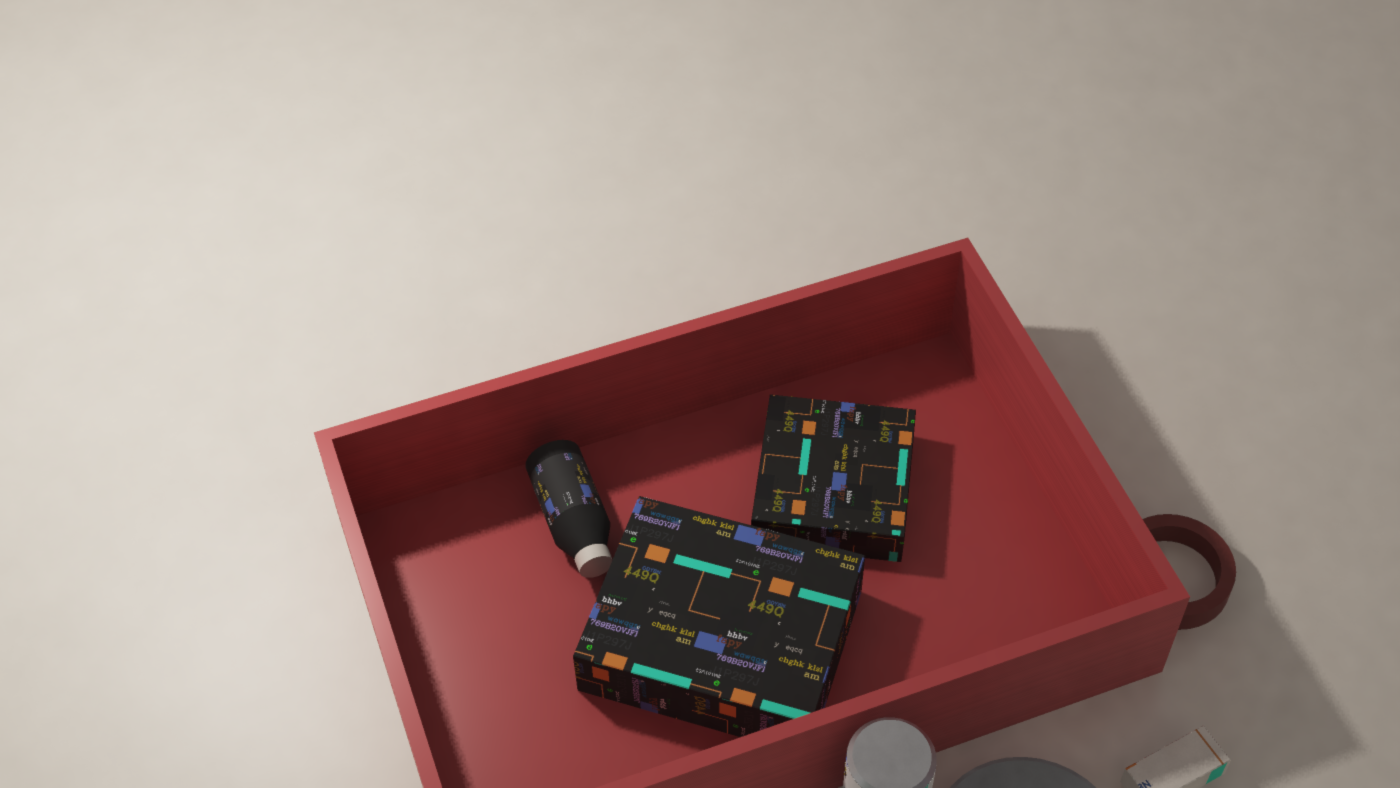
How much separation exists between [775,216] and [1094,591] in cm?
50.7

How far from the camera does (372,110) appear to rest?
197.8 cm

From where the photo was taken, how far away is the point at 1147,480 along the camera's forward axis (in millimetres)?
1685

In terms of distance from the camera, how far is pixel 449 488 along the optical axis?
1.69 m

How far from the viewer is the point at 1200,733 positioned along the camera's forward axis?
150.8cm

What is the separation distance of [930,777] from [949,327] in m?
0.52

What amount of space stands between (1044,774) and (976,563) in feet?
0.68

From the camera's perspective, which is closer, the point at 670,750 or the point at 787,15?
the point at 670,750

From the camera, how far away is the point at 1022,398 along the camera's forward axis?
1.66 m

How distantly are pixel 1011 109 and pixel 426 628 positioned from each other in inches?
32.53

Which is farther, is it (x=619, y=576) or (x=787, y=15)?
(x=787, y=15)

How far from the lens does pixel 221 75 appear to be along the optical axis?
2.01m

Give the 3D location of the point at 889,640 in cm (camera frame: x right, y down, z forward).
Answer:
(15.8, 20.6, 158.8)

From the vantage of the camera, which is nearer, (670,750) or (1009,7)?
(670,750)

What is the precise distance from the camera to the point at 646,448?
5.609 ft

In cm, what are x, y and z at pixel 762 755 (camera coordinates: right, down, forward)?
(4.7, 26.9, 141.4)

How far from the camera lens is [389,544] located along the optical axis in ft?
5.42
